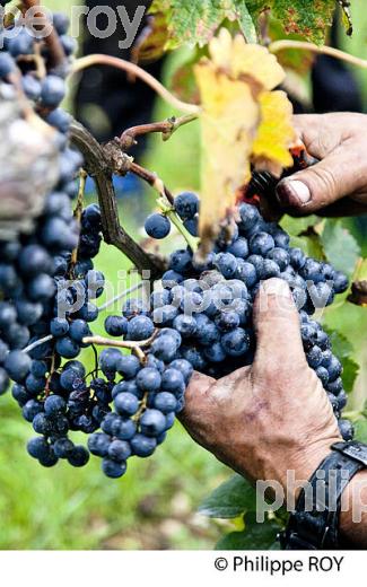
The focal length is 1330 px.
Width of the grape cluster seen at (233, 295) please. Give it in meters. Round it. 0.10 metres
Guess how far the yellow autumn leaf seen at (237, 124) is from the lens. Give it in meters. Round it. 0.70 metres
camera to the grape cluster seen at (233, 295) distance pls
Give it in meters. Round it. 0.79 metres
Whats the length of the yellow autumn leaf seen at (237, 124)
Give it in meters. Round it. 0.12 metres
